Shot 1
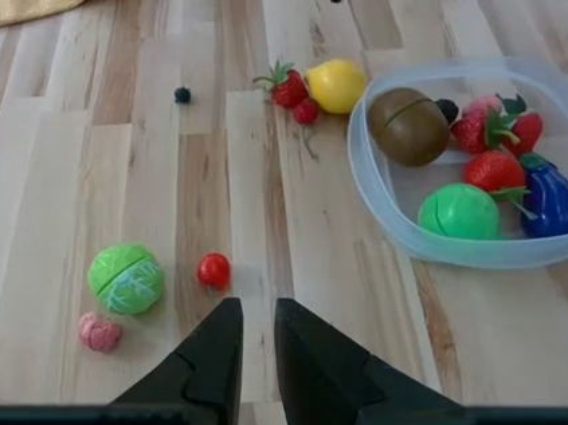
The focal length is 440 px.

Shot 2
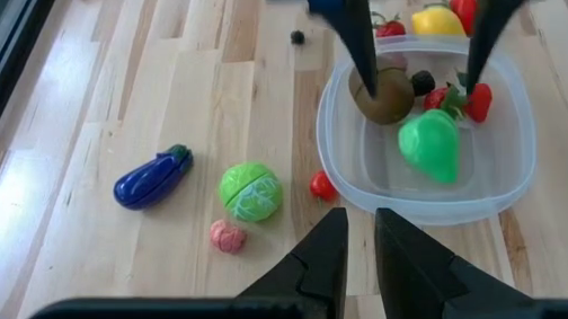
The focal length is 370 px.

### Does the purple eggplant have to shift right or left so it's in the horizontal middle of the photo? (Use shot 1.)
left

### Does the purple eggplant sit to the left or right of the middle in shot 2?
left

